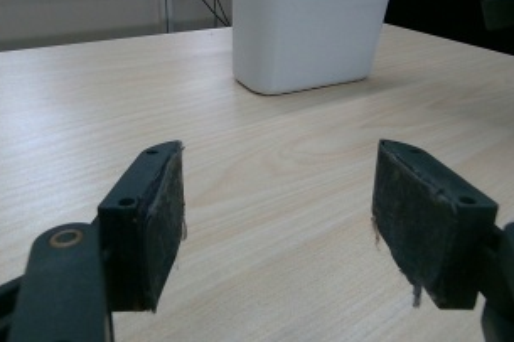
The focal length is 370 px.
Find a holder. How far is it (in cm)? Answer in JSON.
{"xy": [307, 24], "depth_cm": 31.1}
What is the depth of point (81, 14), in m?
1.450
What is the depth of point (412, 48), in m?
0.522
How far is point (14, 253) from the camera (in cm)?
16.4
